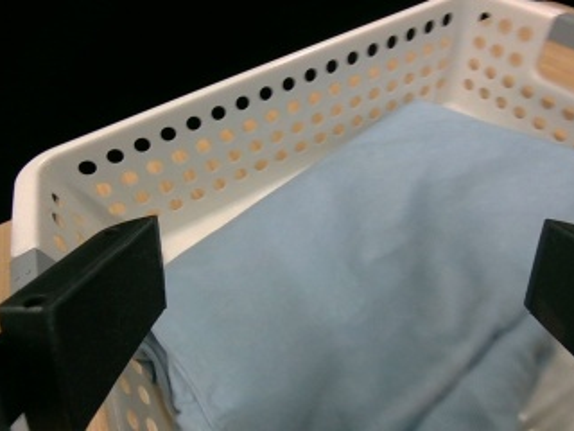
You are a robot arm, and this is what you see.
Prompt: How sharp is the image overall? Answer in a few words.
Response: Slightly soft and grainy

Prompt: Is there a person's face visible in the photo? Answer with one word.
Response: No

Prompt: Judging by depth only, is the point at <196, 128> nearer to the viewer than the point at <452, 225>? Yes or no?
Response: no

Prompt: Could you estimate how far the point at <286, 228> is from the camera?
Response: around 20.7 cm

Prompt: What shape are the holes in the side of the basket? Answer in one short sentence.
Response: The holes are round.

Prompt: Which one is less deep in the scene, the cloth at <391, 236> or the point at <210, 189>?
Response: the cloth at <391, 236>

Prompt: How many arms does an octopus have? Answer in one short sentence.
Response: An octopus has eight arms.

